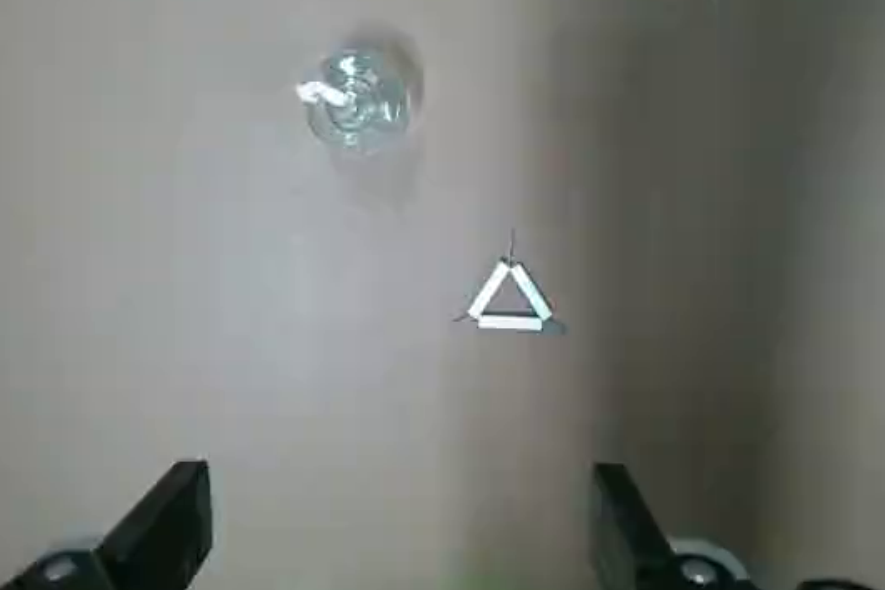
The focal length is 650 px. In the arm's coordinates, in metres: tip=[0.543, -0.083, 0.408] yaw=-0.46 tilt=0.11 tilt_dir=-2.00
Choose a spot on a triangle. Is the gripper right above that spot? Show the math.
Triangle: at (509, 299)
Going straight down, the gripper lands at: (436, 209)
Offset right in the picture ≈ 0.064 m
Offset up in the picture ≈ -0.081 m
Picture right, in the arm's axes = (cos(yaw), sin(yaw)) = (cos(-0.46), sin(-0.46)) = (0.896, -0.444)
Picture up, in the arm's axes = (-sin(yaw), cos(yaw)) = (0.444, 0.896)
Move = offset right × picture right + offset up × picture up = 0.064 × (0.896, -0.444) + (-0.081) × (0.444, 0.896) = (0.021, -0.101) m
Target = tip + move = (0.543, -0.083) + (0.021, -0.101) = (0.564, -0.184) m
Length of the move = √(0.021² + (-0.101)²) = 0.103 m
Lined up (within 0.02 m)? 0.103 ≥ 0.02, so no
